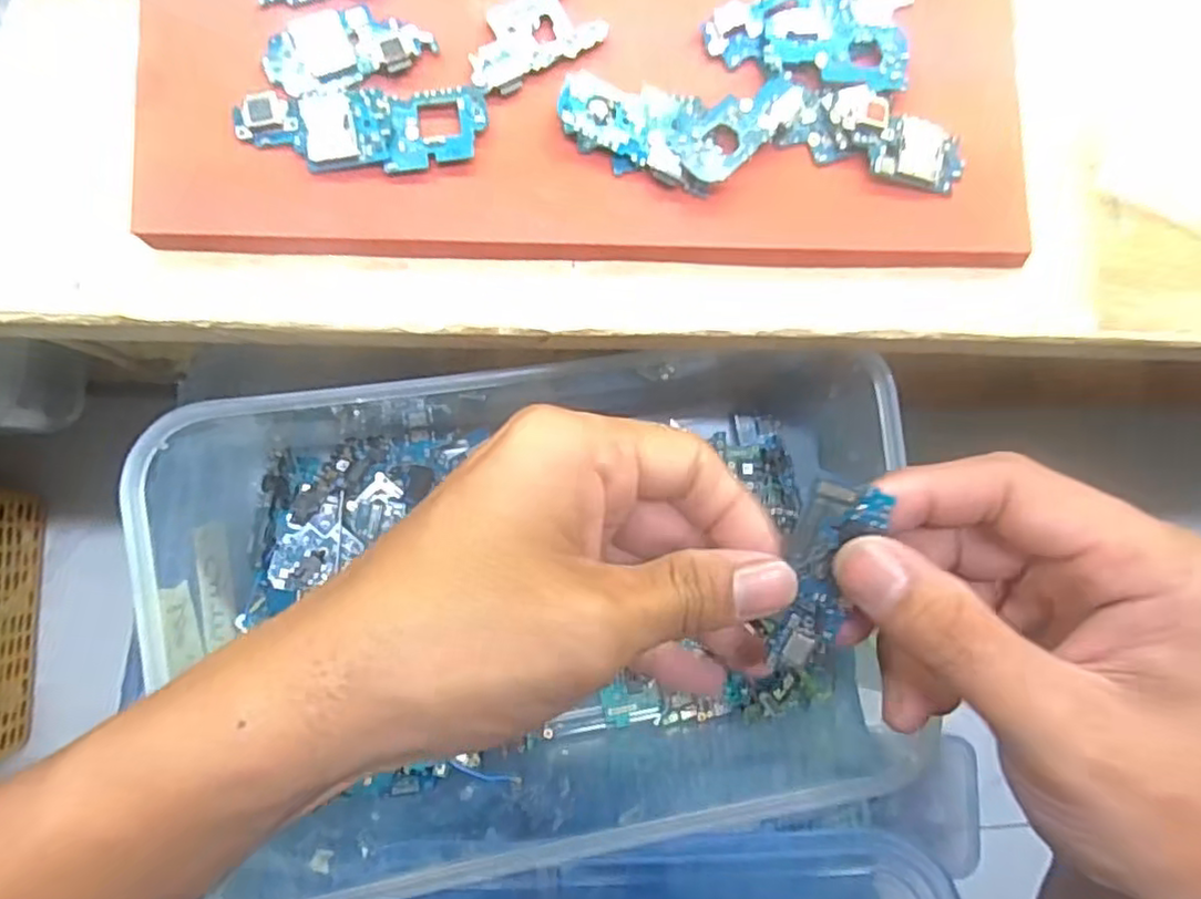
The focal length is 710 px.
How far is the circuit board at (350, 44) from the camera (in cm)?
18.7
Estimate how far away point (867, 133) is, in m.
0.197
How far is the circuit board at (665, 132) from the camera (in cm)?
19.5
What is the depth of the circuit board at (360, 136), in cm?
18.6
